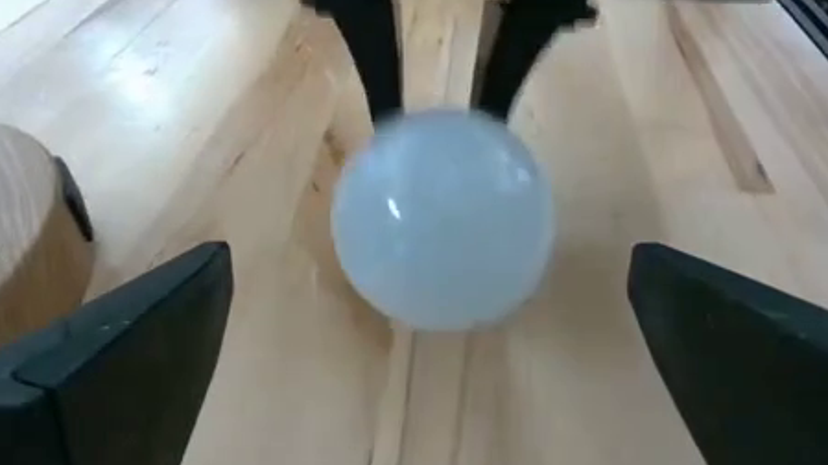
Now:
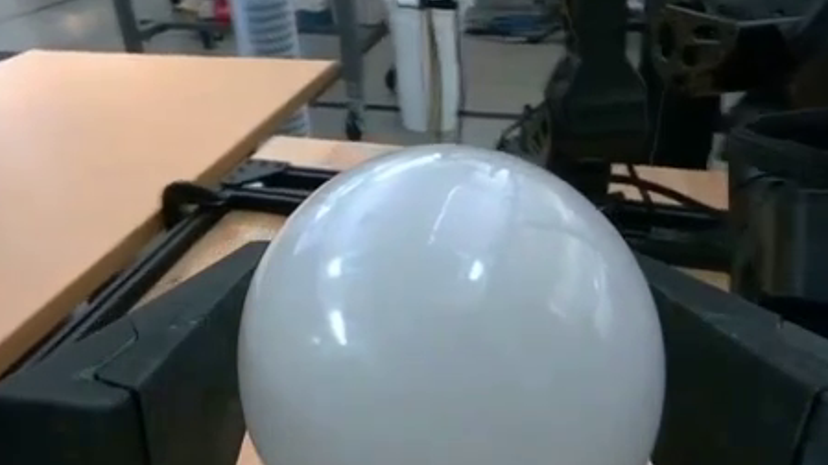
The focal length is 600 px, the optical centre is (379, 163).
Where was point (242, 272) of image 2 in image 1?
on the gripper
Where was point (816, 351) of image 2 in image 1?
on the gripper
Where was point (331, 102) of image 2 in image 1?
out of view
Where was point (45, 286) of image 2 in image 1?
out of view
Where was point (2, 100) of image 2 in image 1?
out of view
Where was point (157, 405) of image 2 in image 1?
on the gripper
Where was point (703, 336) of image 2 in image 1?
on the gripper
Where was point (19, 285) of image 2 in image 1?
out of view
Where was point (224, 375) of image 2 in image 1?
on the gripper
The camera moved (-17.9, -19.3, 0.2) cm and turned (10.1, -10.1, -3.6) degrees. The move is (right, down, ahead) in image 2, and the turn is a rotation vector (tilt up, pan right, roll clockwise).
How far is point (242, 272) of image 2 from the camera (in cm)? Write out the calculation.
In image 1: it moves with the camera, so can't triangulate
Depth by eye ~ 9.3 cm
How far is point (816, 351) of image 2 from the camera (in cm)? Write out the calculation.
In image 1: it moves with the camera, so can't triangulate
Depth by eye ~ 6.7 cm
